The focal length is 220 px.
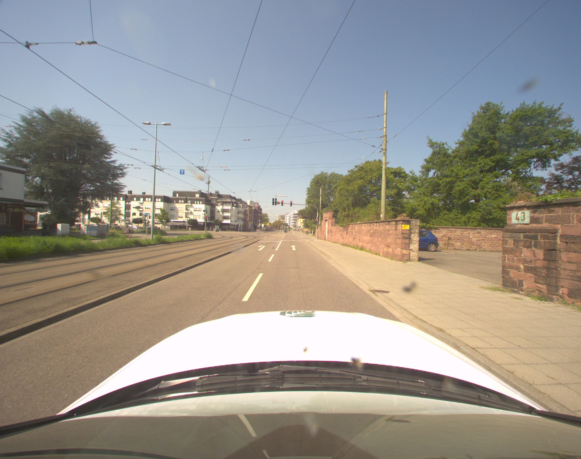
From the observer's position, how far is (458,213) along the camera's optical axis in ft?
84.2

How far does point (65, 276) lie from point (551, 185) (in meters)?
57.6

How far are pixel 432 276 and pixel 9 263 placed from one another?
15.1m

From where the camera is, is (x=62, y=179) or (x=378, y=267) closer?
(x=378, y=267)

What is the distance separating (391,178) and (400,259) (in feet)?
87.5

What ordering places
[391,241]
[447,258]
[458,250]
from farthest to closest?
[458,250]
[447,258]
[391,241]

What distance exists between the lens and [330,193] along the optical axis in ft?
153

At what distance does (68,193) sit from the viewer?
111ft

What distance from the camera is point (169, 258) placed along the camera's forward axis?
35.1 feet

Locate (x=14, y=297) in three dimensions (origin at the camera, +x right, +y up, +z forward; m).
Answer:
(-5.89, -1.44, 4.58)

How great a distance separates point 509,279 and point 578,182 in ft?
160

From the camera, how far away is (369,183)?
31226mm

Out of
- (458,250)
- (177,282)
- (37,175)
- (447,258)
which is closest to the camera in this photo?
(177,282)

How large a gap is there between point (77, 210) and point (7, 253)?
3796 cm

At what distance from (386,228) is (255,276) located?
7567 mm

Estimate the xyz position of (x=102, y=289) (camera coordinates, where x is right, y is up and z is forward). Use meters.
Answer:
(-4.62, -1.46, 5.24)

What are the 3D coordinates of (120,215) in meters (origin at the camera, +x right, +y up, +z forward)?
(-63.68, 4.47, 79.37)

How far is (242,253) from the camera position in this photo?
1456 centimetres

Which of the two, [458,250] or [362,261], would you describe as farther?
[458,250]

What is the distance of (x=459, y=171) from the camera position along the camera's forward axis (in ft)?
82.9

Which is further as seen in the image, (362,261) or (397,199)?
(397,199)

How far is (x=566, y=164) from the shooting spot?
1405 inches

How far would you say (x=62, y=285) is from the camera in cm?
552
